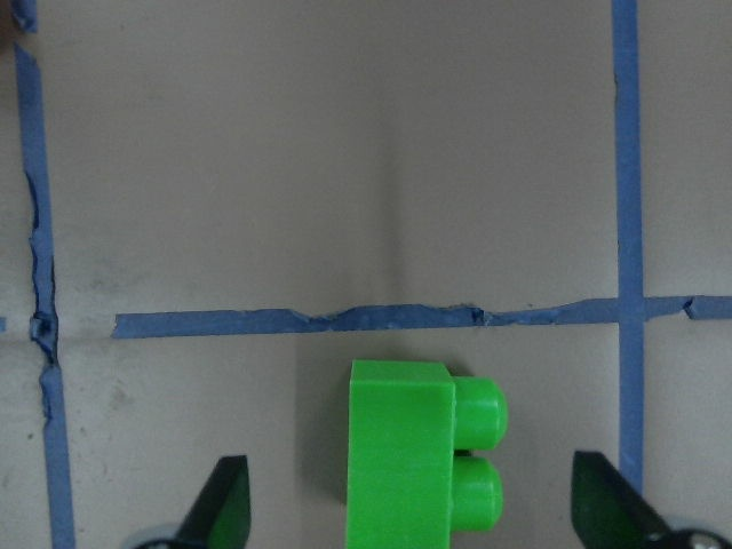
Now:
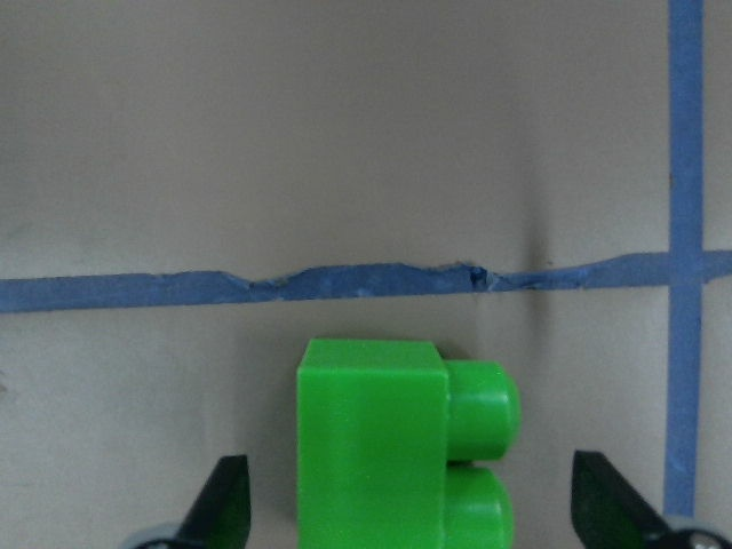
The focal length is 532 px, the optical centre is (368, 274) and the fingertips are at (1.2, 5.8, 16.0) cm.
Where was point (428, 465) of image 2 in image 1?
[440, 452]
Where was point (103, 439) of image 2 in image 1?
[196, 435]
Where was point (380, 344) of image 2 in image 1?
[405, 364]
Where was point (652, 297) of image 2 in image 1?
[606, 331]
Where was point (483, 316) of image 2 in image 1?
[481, 344]
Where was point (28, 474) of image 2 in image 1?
[138, 461]
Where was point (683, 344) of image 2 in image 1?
[630, 367]
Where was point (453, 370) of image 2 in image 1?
[459, 383]
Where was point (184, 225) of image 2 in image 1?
[262, 275]
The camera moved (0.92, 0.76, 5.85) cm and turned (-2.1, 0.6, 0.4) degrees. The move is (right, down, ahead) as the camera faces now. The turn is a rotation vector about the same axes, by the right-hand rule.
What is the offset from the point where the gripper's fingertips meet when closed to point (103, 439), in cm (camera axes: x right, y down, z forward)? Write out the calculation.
Same point in image 1: (196, 435)
Lens distortion: small
With the camera's turn undone = (196, 435) rotated by (2.1, -0.6, -0.4) degrees = (193, 416)
Shift in x = 193 - 103 = 90 px
Pixels from centre = 193 - 368 = -175 px
Depth = (focal length * move right - pixels from centre * move ahead) / shift = (532 * 0.92 - (-175) * 5.85) / 90 = (489.44 - (-1023.75)) / 90 = 1513.19 / 90 = 16.8 cm
Right of the camera = (x - centre x) * depth / focal length = (103 - 368) * 16.8 / 532 = -8.4 cm
Down from the camera = (y - centre y) * depth / focal length = (439 - 274) * 16.8 / 532 = 5.2 cm
Offset = (right, down, depth) - fingertips = (-8.4, 5.2, 16.8) - (1.2, 5.8, 16.0) = (-9.6, -0.6, 0.8) cm
Between the fingers? no
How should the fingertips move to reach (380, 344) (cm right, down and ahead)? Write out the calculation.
Same point in image 1: (405, 364)
Lens distortion: small
With the camera's turn undone = (405, 364) rotated by (2.1, -0.6, -0.4) degrees = (400, 344)
Shift in x = 400 - 380 = 20 px
Pixels from centre = 400 - 368 = 32 px
Depth = (focal length * move right - pixels from centre * move ahead) / shift = (532 * 0.92 - 32 * 5.85) / 20 = (489.44 - 187.2) / 20 = 302.24 / 20 = 15.1 cm
Right of the camera = (x - centre x) * depth / focal length = (380 - 368) * 15.1 / 532 = 0.3 cm
Down from the camera = (y - centre y) * depth / focal length = (344 - 274) * 15.1 / 532 = 2.0 cm
Offset = (right, down, depth) - fingertips = (0.3, 2.0, 15.1) - (1.2, 5.8, 16.0) = (-0.9, -3.8, -0.9) cm
Between the fingers? no
